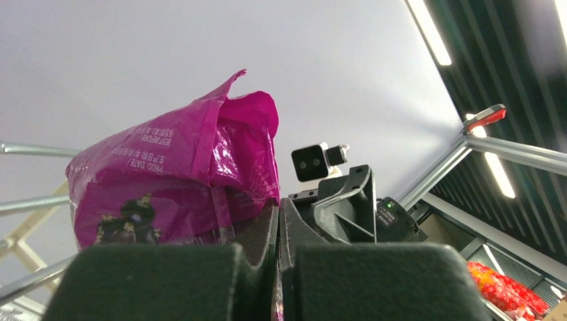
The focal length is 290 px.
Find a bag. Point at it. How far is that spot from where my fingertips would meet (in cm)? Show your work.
Where the fingertips would meet: at (280, 200), depth ≈ 14.9 cm
Bag: at (174, 183), depth ≈ 13.3 cm
Ahead = object depth - fingertip depth = 13.3 - 14.9 = -1.6 cm
Right of the fingertips ≈ -4.9 cm
Down from the fingertips ≈ -1.0 cm
Total distance = √(ahead² + right² + down²) = √((-1.6)² + (-4.9)² + (-1.0)²) = 5.3 cm
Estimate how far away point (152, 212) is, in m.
0.135
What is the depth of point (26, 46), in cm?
46.2
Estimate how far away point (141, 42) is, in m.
0.504
